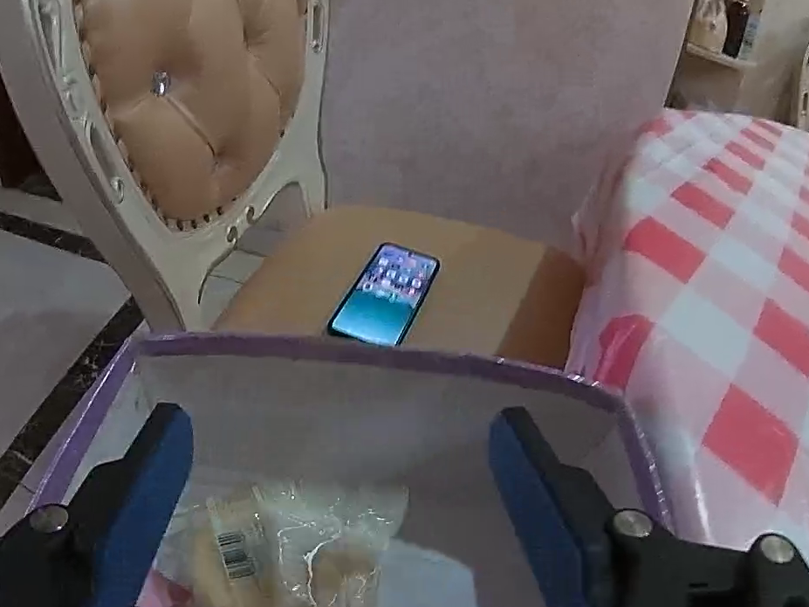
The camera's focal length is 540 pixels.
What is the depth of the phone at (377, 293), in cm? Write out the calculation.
Actual size ≈ 7.4 cm
Edge pixels: (355, 282), (416, 313)
Size in pixels = √((416 − 355)² + (313 − 282)²) = 68 px
Distance = focal length × actual size / size in pixels = 540 × 7.4 / 68 = 58.8 cm
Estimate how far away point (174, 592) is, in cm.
21.7
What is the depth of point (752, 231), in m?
0.336
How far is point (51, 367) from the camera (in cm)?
106.2
